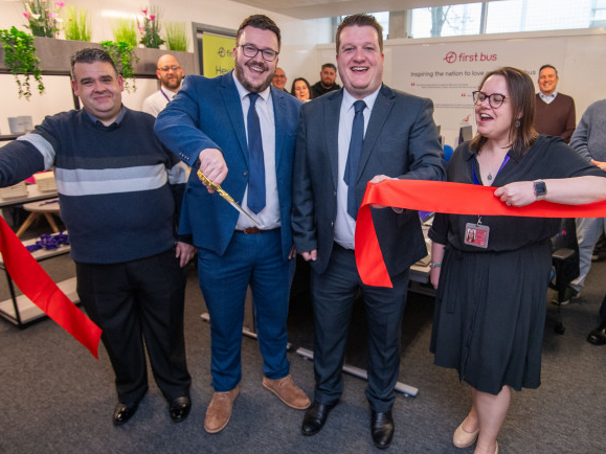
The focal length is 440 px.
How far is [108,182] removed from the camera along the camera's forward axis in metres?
2.03

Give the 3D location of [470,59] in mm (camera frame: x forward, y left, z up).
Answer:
(6843, -2652, 2654)

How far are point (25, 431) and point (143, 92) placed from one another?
180 inches

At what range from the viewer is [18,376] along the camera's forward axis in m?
2.81

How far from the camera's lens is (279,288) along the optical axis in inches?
89.3

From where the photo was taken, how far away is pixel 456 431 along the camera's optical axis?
2.12 meters

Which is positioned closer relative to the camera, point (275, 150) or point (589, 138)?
point (275, 150)

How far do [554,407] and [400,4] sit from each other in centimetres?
652

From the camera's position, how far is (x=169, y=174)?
2271 millimetres

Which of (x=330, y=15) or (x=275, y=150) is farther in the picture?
(x=330, y=15)

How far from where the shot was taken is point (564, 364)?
2.77 meters

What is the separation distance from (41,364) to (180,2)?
5013 mm

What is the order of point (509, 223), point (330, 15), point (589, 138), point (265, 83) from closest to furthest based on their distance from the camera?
1. point (509, 223)
2. point (265, 83)
3. point (589, 138)
4. point (330, 15)

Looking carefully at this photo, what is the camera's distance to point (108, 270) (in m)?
2.12

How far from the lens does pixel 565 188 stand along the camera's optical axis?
1407mm

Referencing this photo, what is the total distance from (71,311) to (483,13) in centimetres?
794

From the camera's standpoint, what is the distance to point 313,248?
78.8 inches

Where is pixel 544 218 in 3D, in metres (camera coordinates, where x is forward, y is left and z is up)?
(1.64, -0.93, 0.03)

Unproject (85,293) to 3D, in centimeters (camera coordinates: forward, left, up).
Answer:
(217, 106, -33)

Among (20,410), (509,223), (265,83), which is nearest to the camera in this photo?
(509,223)

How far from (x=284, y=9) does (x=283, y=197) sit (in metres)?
6.51

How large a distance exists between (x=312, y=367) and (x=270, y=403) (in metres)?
0.44

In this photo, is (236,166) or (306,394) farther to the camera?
(306,394)
